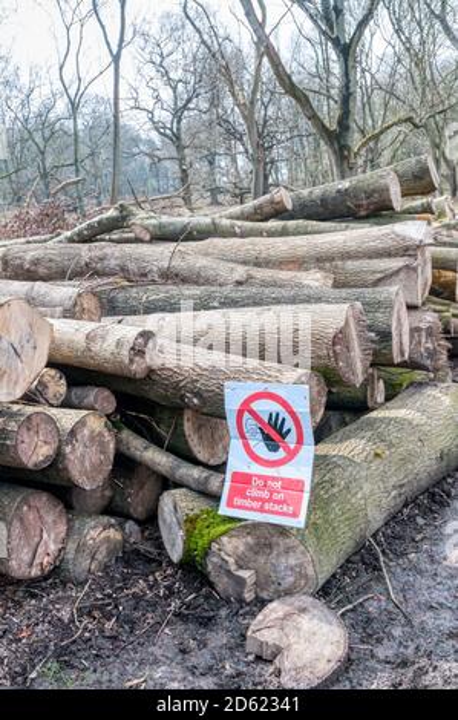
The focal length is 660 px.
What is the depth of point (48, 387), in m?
3.520
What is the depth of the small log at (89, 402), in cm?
352.9
